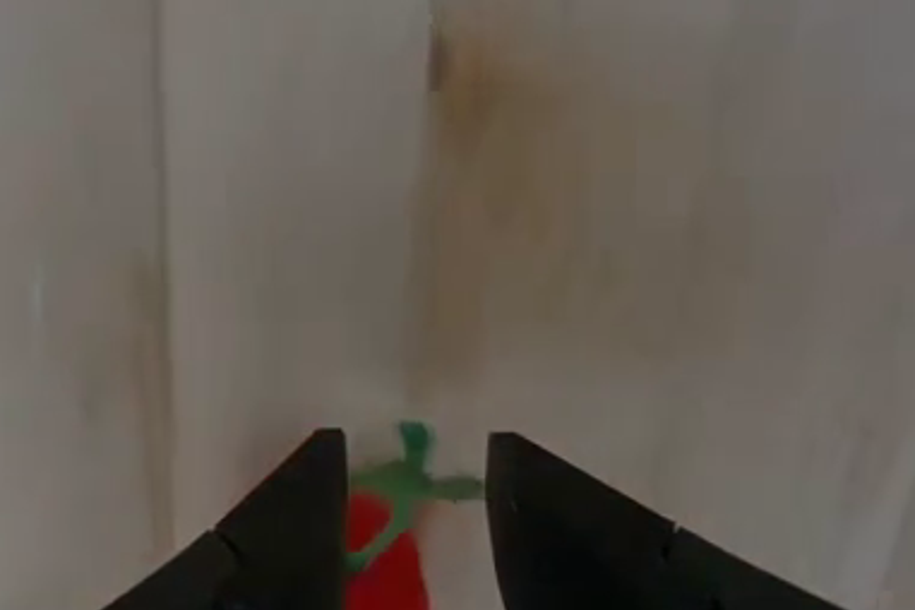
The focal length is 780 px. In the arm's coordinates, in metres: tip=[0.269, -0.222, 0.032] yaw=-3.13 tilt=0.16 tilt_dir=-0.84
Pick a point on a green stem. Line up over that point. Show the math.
Green stem: at (419, 476)
Where the gripper would land: (423, 389)
Gap right in the image ~ 0.000 m
Gap up in the image ~ -0.019 m
Image right, in the arm's axes = (cos(yaw), sin(yaw)) = (cos(-3.13), sin(-3.13)) = (-1.000, -0.012)
Image up, in the arm's axes = (-sin(yaw), cos(yaw)) = (0.012, -1.000)
Move = gap right * image right + gap up * image up = 0.000 * (-1.000, -0.012) + (-0.019) * (0.012, -1.000) = (0.000, 0.019) m
Goal = tip + move = (0.269, -0.222) + (0.000, 0.019) = (0.269, -0.203) m
Distance to move = sqrt(0.000**2 + 0.019**2) = 0.019 m
Lined up before moving (within 0.02 m)? 0.019 < 0.02, so yes
